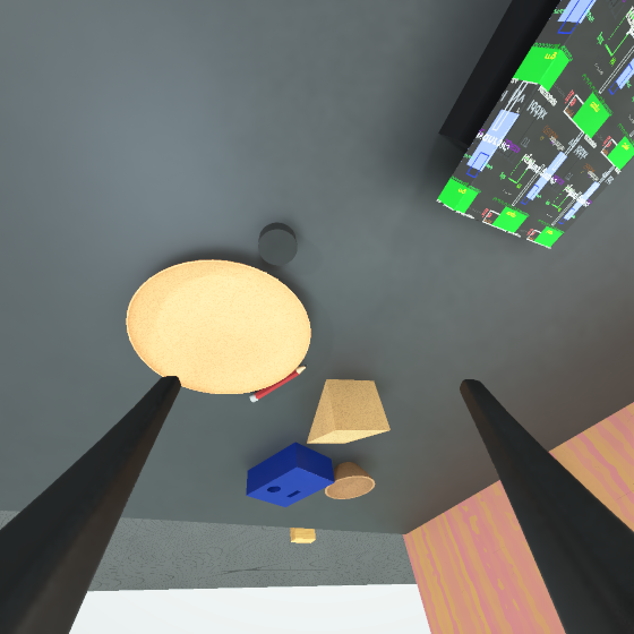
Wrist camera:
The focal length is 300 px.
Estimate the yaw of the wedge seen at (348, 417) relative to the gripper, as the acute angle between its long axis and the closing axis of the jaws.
79°
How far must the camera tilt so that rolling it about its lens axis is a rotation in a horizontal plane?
39°
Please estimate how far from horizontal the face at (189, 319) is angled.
0°
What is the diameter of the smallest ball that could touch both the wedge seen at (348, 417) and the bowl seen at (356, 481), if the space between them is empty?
5.0cm
